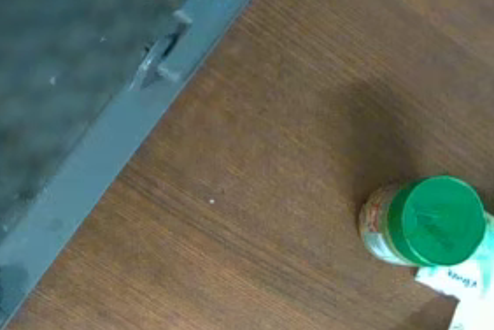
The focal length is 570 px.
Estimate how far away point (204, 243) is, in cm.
46.3
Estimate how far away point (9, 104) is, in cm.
41.7
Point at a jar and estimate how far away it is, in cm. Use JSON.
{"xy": [421, 222], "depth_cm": 40.5}
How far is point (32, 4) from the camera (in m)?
0.424
